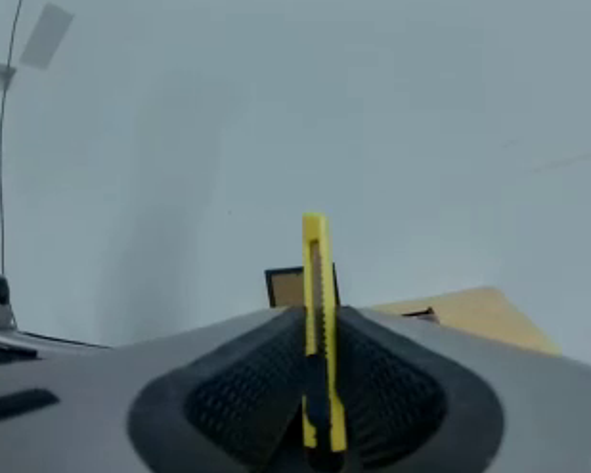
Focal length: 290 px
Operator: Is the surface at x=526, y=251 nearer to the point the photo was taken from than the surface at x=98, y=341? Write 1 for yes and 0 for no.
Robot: 1
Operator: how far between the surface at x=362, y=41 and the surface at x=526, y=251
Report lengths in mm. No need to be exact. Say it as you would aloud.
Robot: Five hundred sixty-seven millimetres.
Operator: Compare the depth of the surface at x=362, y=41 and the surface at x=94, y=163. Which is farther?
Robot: The surface at x=94, y=163.
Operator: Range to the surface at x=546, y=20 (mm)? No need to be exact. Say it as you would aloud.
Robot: Three hundred seventy-four millimetres.
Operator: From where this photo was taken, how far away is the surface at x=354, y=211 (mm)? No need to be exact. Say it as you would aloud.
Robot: Five hundred seventy millimetres.
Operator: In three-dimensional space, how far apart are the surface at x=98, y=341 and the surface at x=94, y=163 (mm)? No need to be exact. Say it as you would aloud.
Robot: Five hundred thirty-six millimetres.
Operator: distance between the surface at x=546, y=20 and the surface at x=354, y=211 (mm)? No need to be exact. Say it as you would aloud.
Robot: Six hundred twelve millimetres.
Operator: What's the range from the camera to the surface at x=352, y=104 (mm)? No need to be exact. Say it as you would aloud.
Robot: Five hundred nineteen millimetres.
